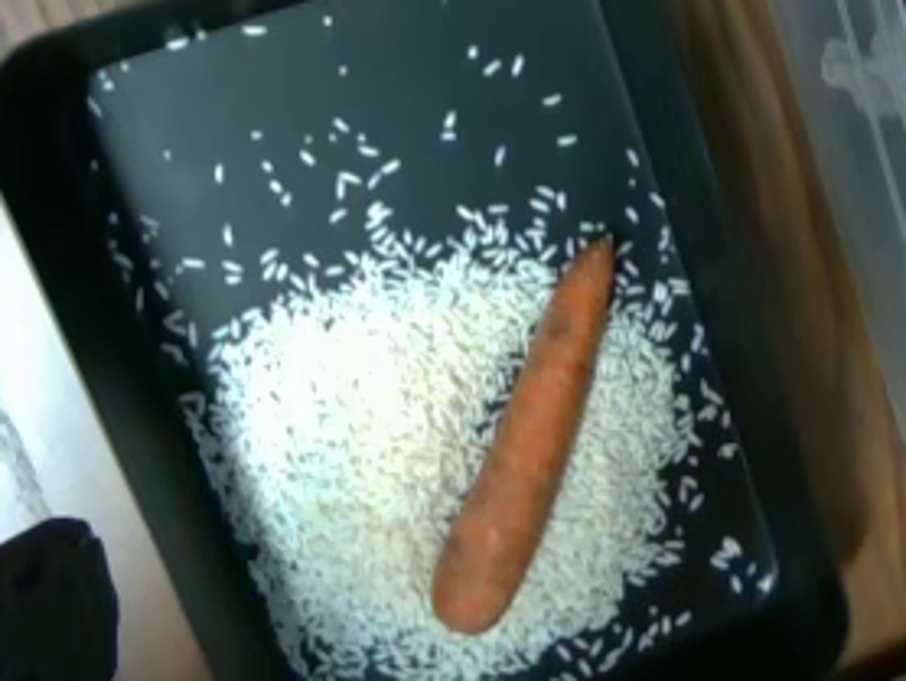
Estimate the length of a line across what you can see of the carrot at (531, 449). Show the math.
Real size ≈ 12.7 cm
Edges: (454, 630), (614, 256)
Size in pixels = √((614 - 454)² + (630 - 256)²) = 407 px
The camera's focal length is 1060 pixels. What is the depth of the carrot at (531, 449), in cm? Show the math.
Distance = focal length · real size / size in pixels = 1060 · 12.7 / 407 = 33.1 cm
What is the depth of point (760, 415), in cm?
36.9
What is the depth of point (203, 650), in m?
0.320
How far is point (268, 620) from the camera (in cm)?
34.3
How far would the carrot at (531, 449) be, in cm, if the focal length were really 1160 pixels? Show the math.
Distance = focal length · real size / size in pixels = 1160 · 12.7 / 407 = 36.2 cm
